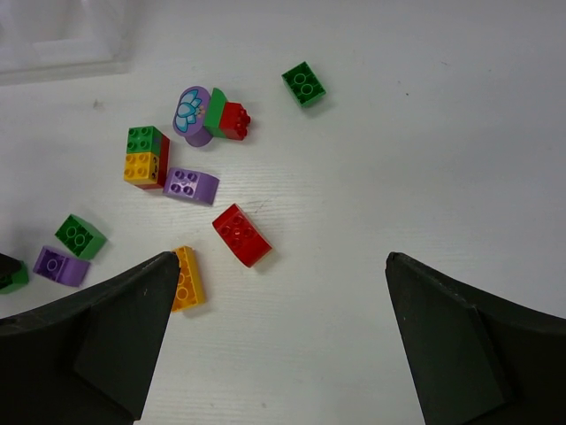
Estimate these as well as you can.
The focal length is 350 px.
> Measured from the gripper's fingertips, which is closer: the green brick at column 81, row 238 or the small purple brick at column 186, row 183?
small purple brick
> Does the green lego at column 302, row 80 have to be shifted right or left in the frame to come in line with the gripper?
left
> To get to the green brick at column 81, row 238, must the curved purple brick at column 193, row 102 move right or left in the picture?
left
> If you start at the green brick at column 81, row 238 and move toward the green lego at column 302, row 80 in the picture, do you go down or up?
up
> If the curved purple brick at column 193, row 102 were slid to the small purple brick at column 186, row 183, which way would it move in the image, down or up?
down
